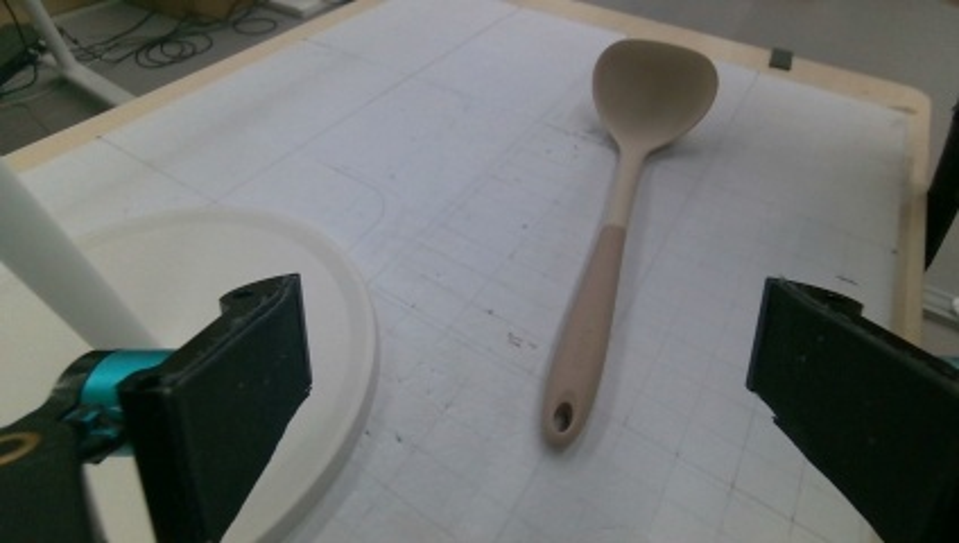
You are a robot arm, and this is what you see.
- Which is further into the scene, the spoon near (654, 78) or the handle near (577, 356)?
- the spoon
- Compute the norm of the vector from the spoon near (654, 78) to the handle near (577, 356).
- ~23.3 cm
